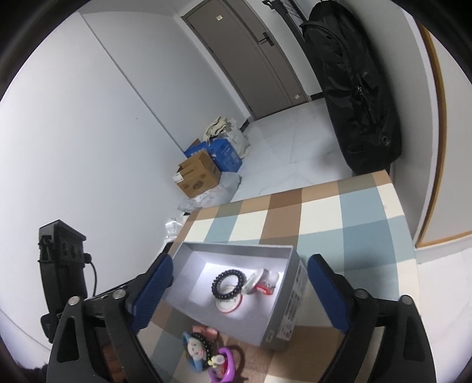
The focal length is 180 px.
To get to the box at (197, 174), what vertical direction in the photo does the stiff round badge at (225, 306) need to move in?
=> up
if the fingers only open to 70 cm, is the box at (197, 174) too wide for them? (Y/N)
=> N
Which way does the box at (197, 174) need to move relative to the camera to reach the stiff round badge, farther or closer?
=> closer
